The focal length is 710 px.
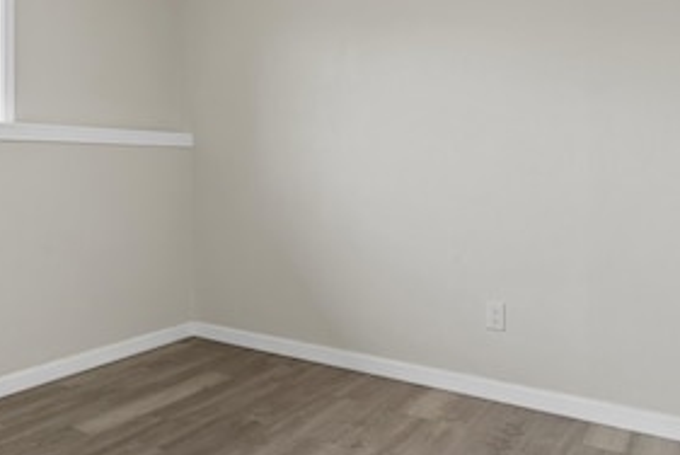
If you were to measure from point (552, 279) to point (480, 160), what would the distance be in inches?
22.1

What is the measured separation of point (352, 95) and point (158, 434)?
1838mm

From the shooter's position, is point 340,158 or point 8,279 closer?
point 8,279

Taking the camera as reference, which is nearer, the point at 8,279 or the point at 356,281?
the point at 8,279

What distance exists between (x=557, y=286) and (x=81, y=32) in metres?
2.44

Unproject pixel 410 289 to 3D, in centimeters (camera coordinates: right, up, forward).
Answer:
(29, -27, 347)

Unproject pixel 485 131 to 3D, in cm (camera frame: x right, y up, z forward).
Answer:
(59, 43, 325)

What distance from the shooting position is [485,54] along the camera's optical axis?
3.23 metres

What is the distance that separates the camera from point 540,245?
125 inches

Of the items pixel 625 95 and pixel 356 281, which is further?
pixel 356 281

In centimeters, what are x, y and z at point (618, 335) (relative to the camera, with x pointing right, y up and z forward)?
(102, -39, 308)

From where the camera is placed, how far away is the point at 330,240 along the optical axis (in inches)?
144

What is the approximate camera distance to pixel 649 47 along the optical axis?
294cm

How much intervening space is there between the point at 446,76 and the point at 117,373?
2.07m

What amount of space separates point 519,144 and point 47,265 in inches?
84.5

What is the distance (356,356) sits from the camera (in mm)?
3634

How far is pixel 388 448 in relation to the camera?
107 inches

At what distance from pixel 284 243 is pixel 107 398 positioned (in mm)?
1252

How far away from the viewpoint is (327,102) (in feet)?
11.8

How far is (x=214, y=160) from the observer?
13.0 ft

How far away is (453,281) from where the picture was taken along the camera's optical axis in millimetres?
3371
